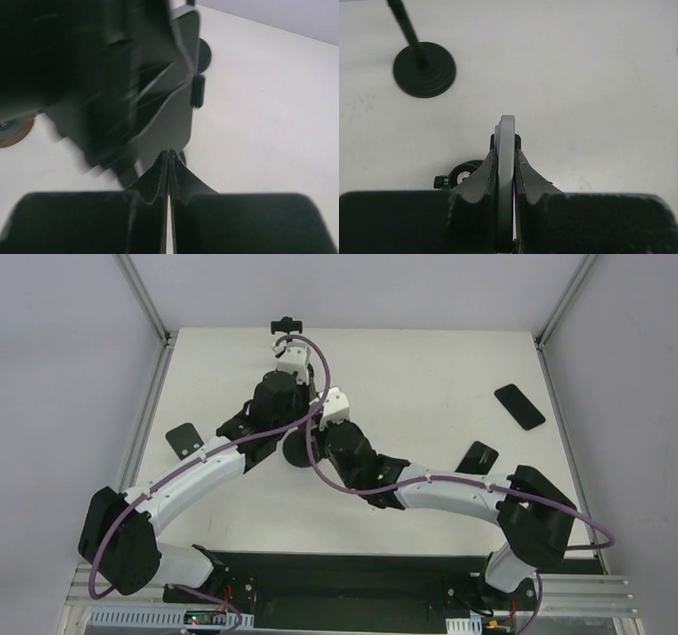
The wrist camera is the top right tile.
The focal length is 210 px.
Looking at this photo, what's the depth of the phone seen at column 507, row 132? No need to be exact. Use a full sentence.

The estimated depth of the phone seen at column 507, row 132 from the camera is 110 millimeters.

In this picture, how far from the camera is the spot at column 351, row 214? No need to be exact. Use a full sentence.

The spot at column 351, row 214 is at a depth of 32 millimeters.

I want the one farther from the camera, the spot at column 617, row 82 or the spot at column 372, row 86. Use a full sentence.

Comparing how far the spot at column 617, row 82 and the spot at column 372, row 86 are from the camera, the farther is the spot at column 617, row 82.

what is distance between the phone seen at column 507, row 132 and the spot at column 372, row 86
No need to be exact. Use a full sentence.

The segment joining the phone seen at column 507, row 132 and the spot at column 372, row 86 has a length of 362 millimeters.

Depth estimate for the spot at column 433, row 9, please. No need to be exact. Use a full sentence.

The distance between the camera and the spot at column 433, row 9 comes out to 430 millimeters.

